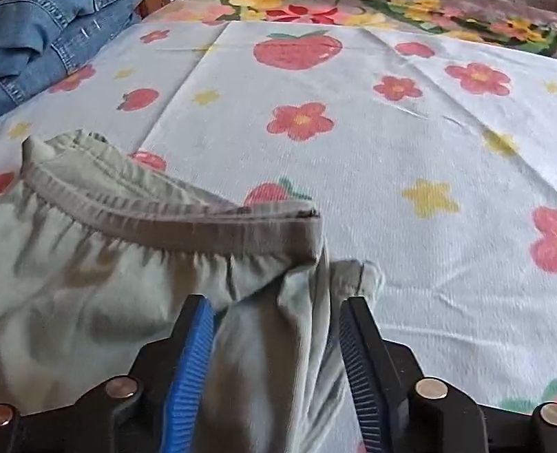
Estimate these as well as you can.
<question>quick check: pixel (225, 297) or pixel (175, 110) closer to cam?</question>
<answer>Pixel (225, 297)</answer>
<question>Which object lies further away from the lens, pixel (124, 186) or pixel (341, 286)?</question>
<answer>Pixel (124, 186)</answer>
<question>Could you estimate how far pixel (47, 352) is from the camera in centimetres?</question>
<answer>Roughly 16.4 centimeters</answer>
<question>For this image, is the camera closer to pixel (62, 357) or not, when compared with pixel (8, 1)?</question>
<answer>Yes</answer>
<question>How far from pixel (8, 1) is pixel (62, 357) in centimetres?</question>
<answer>Roughly 34.9 centimeters</answer>
